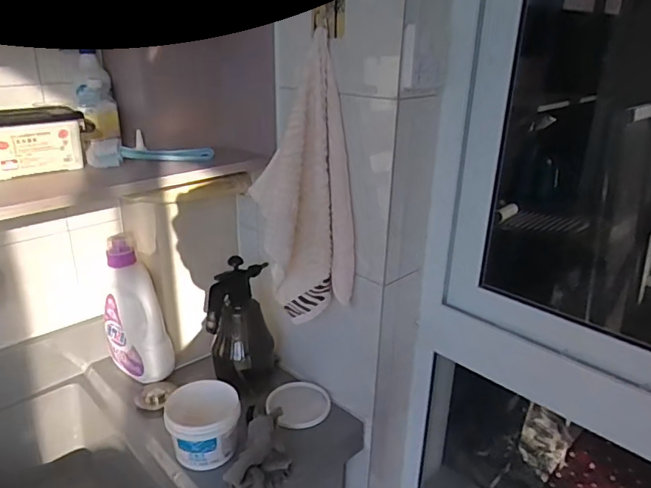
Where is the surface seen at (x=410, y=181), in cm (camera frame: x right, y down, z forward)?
(13.7, -10.1, 81.6)

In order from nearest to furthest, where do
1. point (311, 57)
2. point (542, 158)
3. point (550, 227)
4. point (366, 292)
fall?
point (311, 57), point (366, 292), point (550, 227), point (542, 158)

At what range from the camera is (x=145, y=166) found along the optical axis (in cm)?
87.9

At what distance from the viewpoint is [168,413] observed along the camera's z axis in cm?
83.1

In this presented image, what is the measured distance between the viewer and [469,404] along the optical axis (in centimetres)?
132.1

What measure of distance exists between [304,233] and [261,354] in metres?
0.327

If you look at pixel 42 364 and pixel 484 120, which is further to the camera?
pixel 42 364

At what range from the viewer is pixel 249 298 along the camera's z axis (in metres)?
0.997

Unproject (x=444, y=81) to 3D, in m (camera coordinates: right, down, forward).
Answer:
(0.187, -0.258, 0.798)

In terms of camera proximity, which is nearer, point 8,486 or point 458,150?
point 458,150

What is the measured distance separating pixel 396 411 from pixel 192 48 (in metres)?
0.834

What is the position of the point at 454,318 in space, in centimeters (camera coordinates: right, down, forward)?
(23.5, 13.7, 92.2)

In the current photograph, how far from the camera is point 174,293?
1.073 metres

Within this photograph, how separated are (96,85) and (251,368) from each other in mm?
650

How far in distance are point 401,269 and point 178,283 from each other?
497 mm

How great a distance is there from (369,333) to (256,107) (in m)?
0.484

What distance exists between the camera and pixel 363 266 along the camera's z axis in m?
0.868

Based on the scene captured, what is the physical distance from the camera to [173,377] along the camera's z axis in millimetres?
1051

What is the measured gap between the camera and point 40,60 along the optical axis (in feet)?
3.155

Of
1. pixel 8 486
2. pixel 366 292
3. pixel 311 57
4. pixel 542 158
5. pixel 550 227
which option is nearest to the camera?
pixel 311 57

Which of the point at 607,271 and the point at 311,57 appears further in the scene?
the point at 607,271

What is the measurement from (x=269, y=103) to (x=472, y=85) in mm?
372

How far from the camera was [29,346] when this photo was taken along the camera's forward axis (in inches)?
41.33
